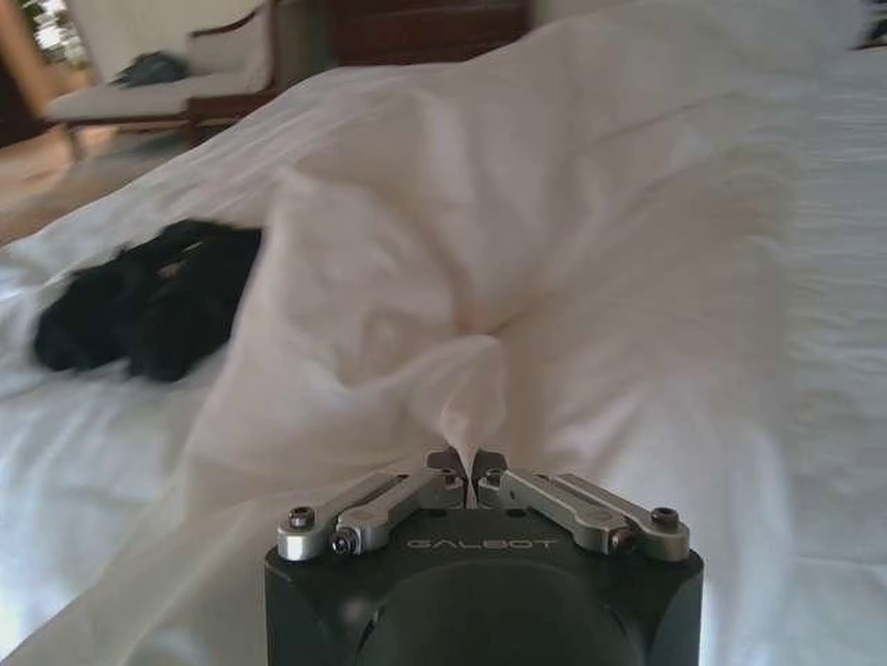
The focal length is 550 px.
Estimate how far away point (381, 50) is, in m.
2.987
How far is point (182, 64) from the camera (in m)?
3.669
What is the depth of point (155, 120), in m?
3.241
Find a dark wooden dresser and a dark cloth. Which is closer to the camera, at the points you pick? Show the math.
Dark wooden dresser: at (370, 31), depth ≈ 293.7 cm
Dark cloth: at (153, 68), depth ≈ 349.7 cm
Comparison: 293.7 < 349.7
Answer: dark wooden dresser
